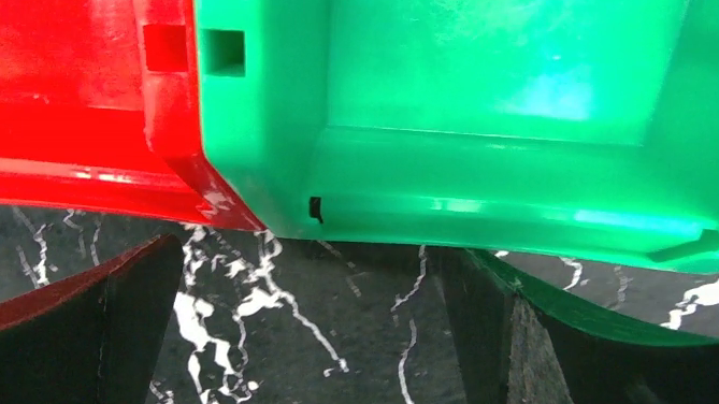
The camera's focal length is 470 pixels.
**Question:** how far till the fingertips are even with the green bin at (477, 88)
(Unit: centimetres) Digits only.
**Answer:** 3.2

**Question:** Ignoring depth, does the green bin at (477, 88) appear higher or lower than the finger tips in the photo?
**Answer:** higher

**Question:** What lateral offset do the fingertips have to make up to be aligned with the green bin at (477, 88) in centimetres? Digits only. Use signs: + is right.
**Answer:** 5.3

